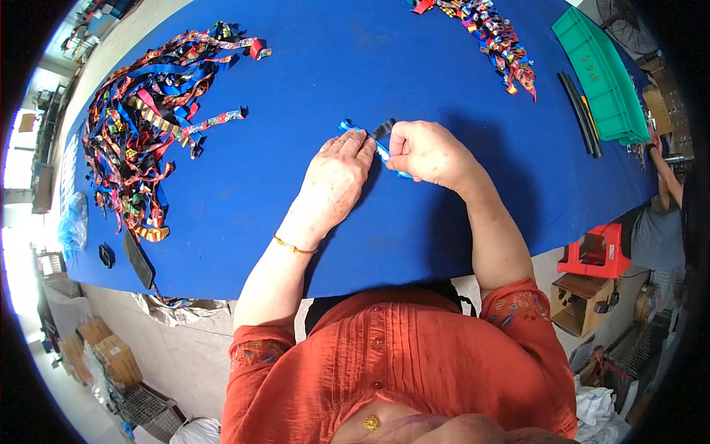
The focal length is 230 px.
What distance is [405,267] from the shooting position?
13.80 inches

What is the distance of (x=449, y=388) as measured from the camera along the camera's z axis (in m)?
0.161

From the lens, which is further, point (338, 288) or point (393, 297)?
point (393, 297)

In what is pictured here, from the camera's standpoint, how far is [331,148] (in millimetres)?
296

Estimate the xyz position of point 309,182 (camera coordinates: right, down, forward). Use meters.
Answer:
(-0.054, -0.043, 0.280)

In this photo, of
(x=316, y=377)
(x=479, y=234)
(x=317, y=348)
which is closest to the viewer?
(x=316, y=377)

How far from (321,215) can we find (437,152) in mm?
158

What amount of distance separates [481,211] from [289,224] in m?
0.242

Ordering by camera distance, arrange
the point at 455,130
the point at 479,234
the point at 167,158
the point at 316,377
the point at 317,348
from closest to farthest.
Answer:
the point at 316,377
the point at 317,348
the point at 479,234
the point at 455,130
the point at 167,158

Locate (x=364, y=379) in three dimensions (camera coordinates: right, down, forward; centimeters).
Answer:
(1.3, 18.1, 20.5)

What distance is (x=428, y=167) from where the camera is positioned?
0.255m

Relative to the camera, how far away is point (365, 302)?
41.3 cm

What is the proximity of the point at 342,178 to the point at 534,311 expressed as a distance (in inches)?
12.00

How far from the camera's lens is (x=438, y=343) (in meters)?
0.213

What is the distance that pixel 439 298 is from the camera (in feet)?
1.395

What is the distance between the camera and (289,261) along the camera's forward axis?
28.4cm

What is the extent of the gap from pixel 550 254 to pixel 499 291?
1.287 meters

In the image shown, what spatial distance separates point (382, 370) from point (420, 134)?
11.16 inches

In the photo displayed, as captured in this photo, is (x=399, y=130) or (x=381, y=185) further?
(x=381, y=185)

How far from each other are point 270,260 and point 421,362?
23.2 cm

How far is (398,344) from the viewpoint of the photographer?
236mm

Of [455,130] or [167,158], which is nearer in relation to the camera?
[455,130]

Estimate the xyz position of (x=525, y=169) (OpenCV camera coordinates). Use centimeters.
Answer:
(31.7, -8.6, 32.1)
